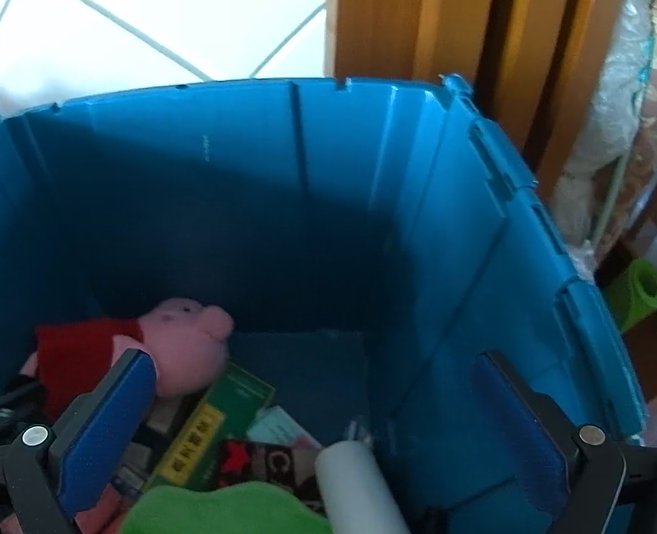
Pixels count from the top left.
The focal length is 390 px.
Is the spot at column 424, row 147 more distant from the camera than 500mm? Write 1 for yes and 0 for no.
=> 0
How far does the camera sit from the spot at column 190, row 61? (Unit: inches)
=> I'd estimate 18.8in.
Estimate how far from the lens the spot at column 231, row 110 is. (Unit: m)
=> I'd say 0.244m.
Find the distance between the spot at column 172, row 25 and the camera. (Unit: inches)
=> 16.9in from the camera.
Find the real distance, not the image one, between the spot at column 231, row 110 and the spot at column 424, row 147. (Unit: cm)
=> The distance is about 13.6cm.
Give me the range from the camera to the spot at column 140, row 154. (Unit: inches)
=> Depth: 10.4in.
